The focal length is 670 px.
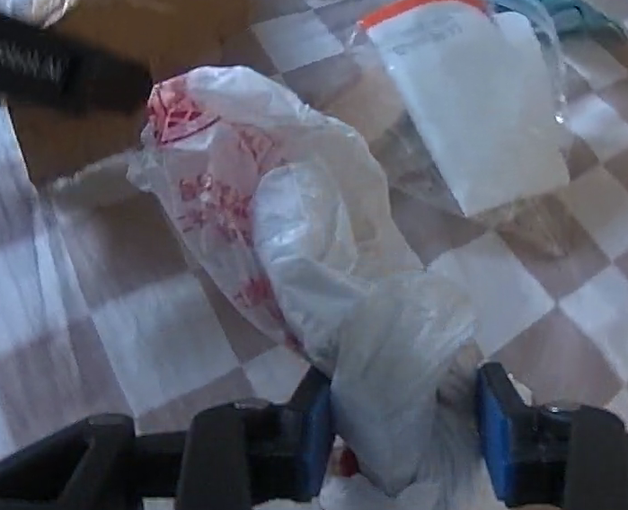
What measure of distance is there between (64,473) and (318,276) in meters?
0.057

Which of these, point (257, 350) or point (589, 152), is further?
point (589, 152)

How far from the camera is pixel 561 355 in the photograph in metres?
0.223

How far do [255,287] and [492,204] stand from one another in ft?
0.489

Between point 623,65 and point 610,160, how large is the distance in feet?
0.300

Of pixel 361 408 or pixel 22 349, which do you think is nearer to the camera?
pixel 361 408

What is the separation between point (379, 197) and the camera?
13.0 centimetres

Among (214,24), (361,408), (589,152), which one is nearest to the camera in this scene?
(361,408)

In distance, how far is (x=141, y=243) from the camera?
23.2 centimetres

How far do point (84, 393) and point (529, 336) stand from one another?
5.94 inches

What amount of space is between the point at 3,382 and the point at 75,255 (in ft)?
0.175

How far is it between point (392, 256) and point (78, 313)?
0.413 feet

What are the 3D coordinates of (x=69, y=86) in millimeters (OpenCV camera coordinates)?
(-66, -43, 166)

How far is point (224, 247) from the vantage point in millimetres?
129

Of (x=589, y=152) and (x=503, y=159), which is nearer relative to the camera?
(x=503, y=159)

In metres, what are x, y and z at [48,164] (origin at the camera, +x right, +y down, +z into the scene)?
(-0.097, -0.031, 0.227)

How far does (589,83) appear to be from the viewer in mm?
326

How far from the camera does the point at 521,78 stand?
0.259m

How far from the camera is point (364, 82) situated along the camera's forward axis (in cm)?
27.7

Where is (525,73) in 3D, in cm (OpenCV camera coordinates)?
(8.7, -7.6, 26.1)

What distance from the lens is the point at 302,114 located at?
12.8cm

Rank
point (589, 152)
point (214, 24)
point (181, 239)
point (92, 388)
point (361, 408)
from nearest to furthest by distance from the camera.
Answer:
point (361, 408) → point (92, 388) → point (181, 239) → point (214, 24) → point (589, 152)

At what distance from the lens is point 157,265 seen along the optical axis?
0.747 ft
